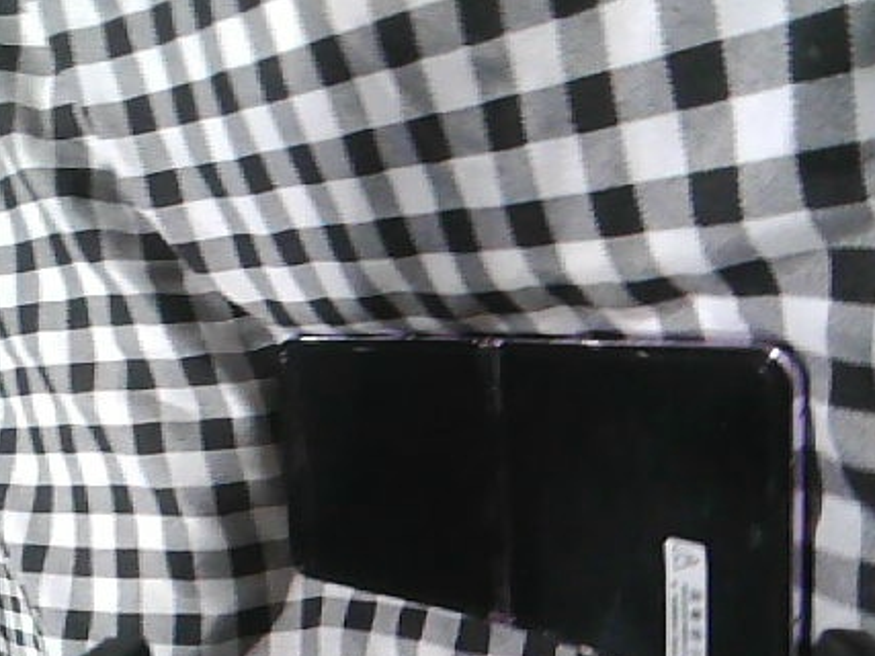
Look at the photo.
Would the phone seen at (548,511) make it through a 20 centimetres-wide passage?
yes
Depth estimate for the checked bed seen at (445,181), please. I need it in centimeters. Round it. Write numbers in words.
twenty-two centimetres
